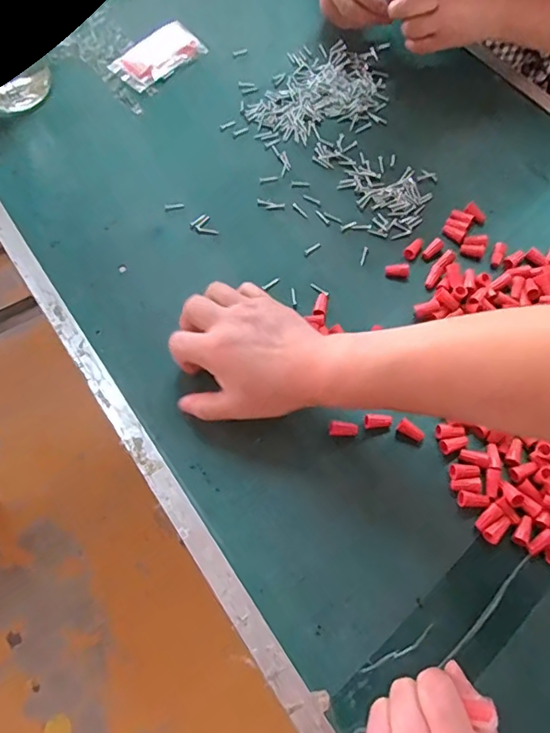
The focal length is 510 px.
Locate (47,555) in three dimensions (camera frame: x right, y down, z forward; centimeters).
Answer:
(-48.1, 39.9, 107.7)

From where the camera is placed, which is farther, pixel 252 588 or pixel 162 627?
pixel 162 627

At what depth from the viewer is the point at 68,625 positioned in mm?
1025

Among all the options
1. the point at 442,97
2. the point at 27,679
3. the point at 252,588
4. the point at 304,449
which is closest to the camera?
the point at 252,588

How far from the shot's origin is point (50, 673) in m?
0.99

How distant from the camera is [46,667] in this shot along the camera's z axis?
995 mm

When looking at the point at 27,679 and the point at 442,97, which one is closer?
the point at 442,97

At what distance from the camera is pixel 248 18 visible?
25.68 inches

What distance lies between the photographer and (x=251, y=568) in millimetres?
387

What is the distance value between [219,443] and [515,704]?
28.3 centimetres

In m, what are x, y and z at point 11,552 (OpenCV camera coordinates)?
(-0.558, 0.394, 1.079)

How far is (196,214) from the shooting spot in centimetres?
52.3

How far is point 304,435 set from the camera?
430 mm

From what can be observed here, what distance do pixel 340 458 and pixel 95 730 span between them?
2.961ft

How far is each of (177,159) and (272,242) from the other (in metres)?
0.15

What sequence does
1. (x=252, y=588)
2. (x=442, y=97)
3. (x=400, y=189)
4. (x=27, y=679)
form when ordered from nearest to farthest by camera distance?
(x=252, y=588) → (x=400, y=189) → (x=442, y=97) → (x=27, y=679)

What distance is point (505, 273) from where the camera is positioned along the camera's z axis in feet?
1.60

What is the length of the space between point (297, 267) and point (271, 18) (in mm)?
381

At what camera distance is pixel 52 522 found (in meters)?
1.12

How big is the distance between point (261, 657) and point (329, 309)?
0.29 m

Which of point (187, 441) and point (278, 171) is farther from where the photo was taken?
point (278, 171)

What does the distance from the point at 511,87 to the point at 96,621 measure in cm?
115.0

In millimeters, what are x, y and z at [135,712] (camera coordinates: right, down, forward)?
(-270, 669, 986)
